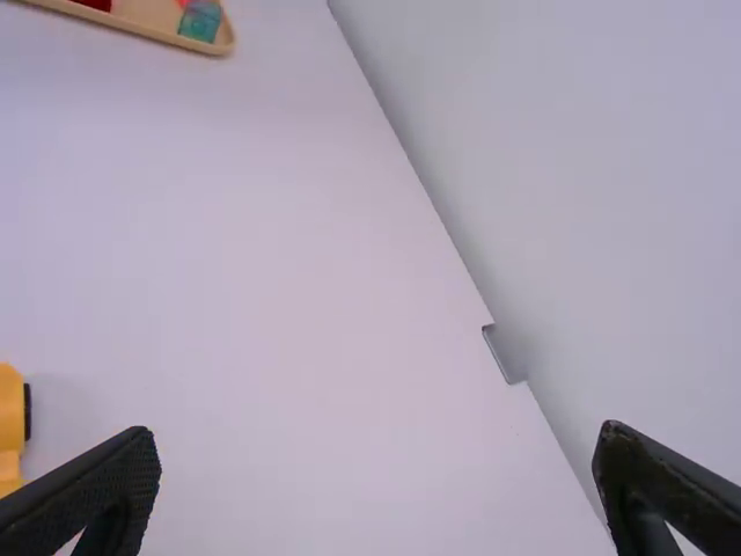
In the photo, the yellow car at pixel (9,423) is found to the left of the gripper.
The gripper's remaining advance to be level with the yellow car at pixel (9,423) is 7 cm.
